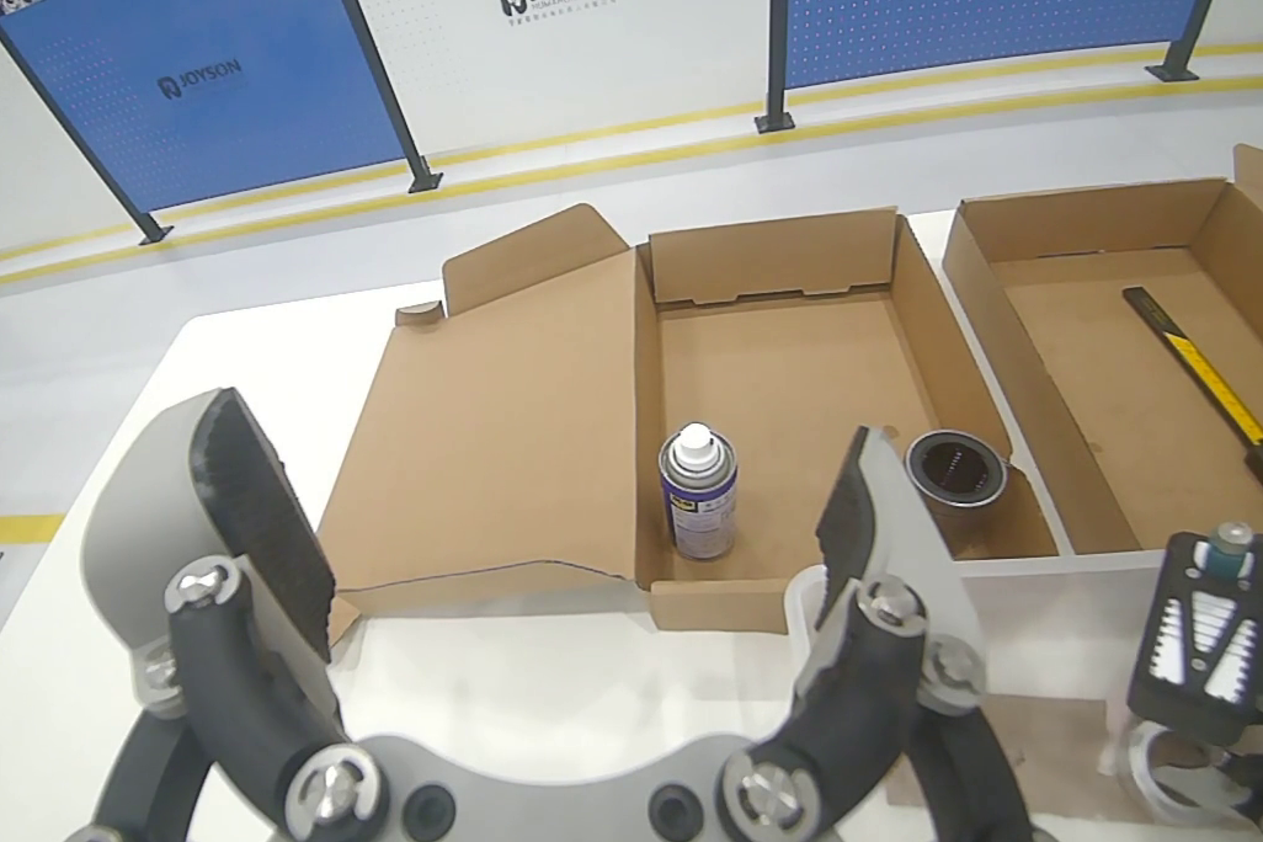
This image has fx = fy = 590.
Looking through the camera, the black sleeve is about 13 inches away.
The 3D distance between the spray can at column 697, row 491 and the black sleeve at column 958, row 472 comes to 6 inches.
